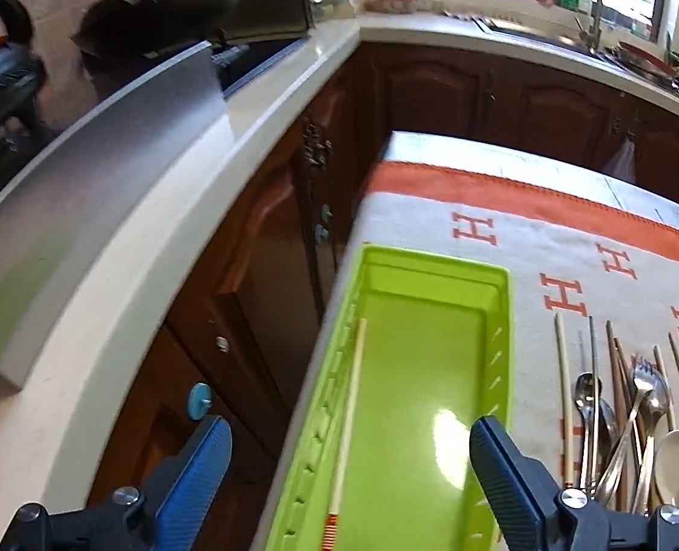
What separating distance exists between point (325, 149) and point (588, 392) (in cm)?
54.6

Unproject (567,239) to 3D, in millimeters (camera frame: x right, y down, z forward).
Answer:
(251, -48, 358)

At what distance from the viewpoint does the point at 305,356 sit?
0.715 metres

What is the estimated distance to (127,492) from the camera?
0.065 meters

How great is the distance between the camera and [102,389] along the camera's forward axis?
176 mm

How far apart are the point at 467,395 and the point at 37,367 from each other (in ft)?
0.963

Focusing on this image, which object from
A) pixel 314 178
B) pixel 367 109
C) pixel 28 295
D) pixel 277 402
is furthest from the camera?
pixel 367 109

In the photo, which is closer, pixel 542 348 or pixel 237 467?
pixel 542 348

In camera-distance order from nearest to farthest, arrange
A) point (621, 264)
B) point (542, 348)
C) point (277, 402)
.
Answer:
point (542, 348), point (621, 264), point (277, 402)

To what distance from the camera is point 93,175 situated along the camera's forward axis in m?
0.217

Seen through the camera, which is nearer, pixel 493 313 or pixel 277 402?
pixel 493 313

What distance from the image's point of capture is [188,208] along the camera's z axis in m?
0.259

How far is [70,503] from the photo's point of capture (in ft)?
0.446

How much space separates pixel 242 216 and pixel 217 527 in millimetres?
374

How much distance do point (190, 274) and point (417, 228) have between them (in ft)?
0.729

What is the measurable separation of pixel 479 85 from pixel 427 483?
2.953ft

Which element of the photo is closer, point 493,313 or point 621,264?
point 493,313

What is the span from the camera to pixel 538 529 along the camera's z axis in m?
0.057

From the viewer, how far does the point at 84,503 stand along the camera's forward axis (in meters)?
0.148

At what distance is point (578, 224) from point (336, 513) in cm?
40.0

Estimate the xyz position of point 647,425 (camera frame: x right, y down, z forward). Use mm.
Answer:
(249, 110, 205)

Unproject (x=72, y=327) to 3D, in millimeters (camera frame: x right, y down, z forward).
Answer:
(-168, 27, 190)

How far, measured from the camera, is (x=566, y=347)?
0.877 ft
